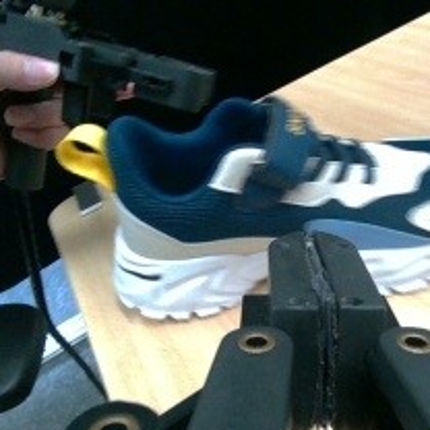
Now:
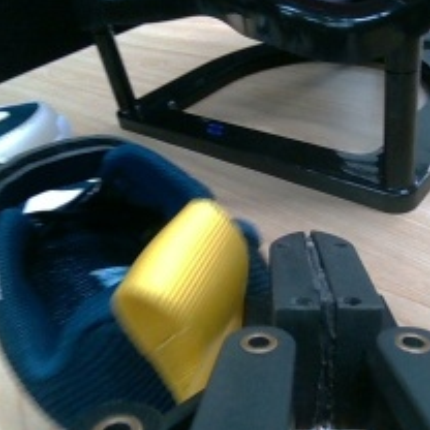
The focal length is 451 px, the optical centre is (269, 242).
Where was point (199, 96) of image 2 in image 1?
out of view
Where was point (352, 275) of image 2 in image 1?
on the gripper
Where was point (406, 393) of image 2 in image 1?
on the gripper
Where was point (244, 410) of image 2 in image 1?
on the gripper
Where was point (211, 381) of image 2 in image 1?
on the gripper
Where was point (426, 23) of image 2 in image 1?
out of view
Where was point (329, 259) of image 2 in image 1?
on the gripper
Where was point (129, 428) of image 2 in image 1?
on the gripper
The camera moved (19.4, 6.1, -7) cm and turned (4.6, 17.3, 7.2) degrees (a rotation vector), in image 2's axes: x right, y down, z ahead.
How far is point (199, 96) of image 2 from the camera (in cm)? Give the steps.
Match in image 1: out of view, so can't triangulate
Estimated depth ≈ 40.2 cm
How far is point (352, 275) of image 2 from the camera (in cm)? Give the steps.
Match in image 1: it moves with the camera, so can't triangulate
Estimated depth ≈ 8.8 cm
